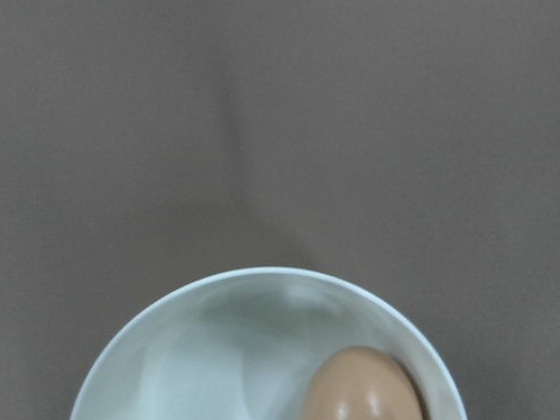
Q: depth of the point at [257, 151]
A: 19.9 centimetres
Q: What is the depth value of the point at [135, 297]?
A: 20.0 centimetres
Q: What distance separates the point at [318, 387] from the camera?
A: 17.3 centimetres
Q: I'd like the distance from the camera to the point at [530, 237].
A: 20.4 centimetres
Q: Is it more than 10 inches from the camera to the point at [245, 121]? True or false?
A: False
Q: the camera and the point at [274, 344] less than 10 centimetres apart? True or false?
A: False
